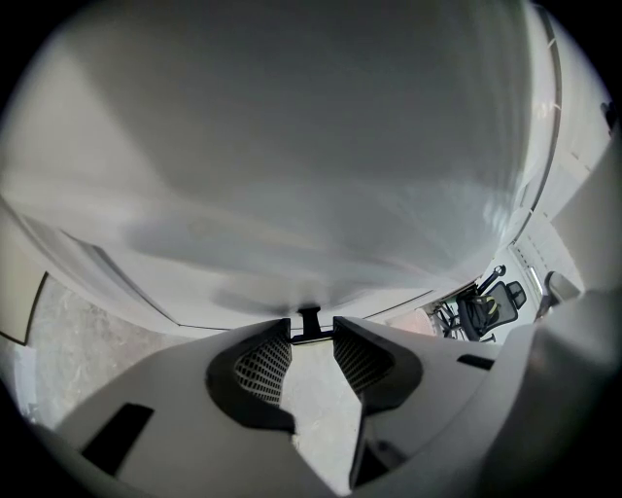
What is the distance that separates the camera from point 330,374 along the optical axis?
525mm

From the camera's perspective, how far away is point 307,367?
1.658 feet

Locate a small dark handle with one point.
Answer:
(309,320)
